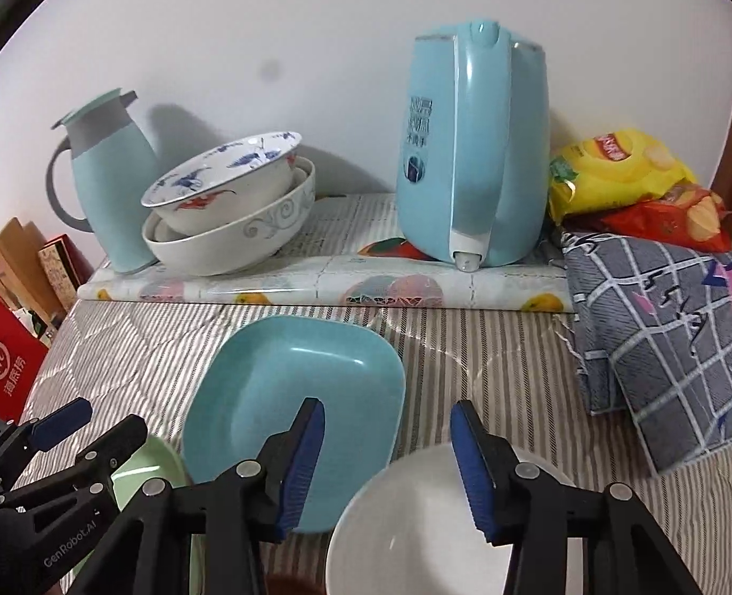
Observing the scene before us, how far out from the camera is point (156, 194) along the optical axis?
292 mm

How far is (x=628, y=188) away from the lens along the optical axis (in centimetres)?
23.0

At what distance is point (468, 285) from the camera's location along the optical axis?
242 mm

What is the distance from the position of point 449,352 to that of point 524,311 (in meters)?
0.073

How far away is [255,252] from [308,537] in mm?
229

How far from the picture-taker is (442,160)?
22.5cm

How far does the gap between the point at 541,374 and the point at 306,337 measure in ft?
0.583

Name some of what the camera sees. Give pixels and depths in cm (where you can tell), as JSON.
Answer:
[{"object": "checked grey cloth", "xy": [674, 329]}, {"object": "white bowl", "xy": [417, 552], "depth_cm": 13.2}]

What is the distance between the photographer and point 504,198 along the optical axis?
22.8cm

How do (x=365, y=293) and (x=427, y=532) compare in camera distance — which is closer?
(x=427, y=532)

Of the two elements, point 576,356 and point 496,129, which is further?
point 576,356

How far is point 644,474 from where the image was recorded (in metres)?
0.141

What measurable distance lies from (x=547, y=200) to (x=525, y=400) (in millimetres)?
190

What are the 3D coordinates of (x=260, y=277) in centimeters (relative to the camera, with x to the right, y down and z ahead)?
(-9.5, -1.9, 28.6)

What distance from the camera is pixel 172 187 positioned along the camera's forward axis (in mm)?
321

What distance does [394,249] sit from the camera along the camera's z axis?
0.318 m

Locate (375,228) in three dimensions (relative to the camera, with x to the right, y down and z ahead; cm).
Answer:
(1.0, -7.4, 34.9)

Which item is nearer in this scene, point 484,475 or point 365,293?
point 484,475
